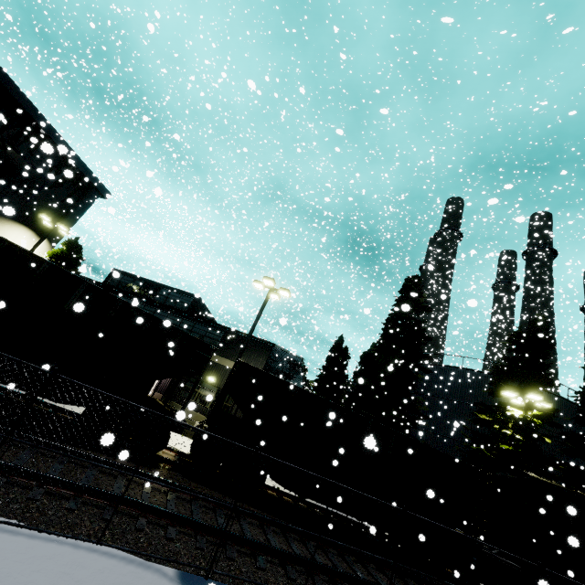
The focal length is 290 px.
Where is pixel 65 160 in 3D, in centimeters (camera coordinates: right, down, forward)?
(-1924, -1119, 2478)

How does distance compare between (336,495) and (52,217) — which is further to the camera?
(52,217)

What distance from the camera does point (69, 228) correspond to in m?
23.7

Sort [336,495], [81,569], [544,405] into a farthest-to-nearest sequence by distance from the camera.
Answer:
[544,405]
[336,495]
[81,569]

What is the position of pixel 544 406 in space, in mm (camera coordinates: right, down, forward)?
(15214, 6875, 17672)

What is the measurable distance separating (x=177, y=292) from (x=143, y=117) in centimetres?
2449

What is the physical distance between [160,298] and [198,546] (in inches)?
1002

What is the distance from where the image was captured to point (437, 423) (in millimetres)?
25375

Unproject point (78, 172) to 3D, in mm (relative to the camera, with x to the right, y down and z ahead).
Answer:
(-18847, -10569, 25719)

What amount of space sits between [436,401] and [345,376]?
11.3 metres

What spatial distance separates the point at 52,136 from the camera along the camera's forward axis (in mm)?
22703

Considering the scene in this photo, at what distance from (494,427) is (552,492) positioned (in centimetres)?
679

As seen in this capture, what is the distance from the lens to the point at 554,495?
12352mm

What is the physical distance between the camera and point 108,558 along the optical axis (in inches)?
185

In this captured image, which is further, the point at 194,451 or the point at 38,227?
the point at 38,227

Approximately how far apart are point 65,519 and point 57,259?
78.7 ft

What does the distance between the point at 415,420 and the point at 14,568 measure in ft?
79.4

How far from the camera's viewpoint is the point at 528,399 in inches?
709

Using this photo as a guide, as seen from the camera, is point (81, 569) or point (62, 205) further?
point (62, 205)

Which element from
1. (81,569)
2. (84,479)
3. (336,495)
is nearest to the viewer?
(81,569)

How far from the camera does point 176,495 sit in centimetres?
814

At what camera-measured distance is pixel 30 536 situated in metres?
4.43

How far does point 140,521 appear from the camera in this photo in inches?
228
